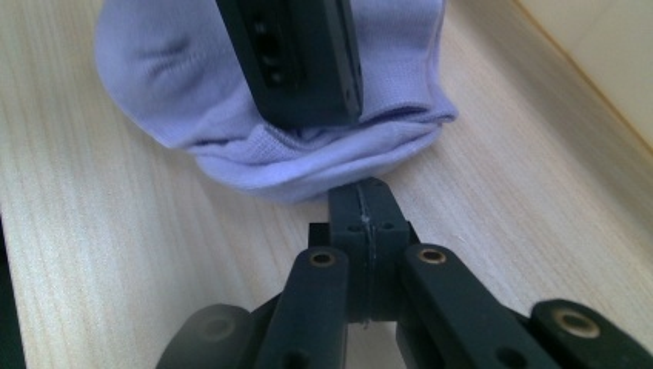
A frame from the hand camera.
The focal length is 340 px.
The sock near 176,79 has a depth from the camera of 3.8 in.
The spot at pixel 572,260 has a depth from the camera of 4.2 in.
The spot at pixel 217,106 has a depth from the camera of 3.6 in.
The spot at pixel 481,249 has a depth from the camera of 4.3 in.
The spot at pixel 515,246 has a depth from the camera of 4.3 in.
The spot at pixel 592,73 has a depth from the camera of 4.9 in.
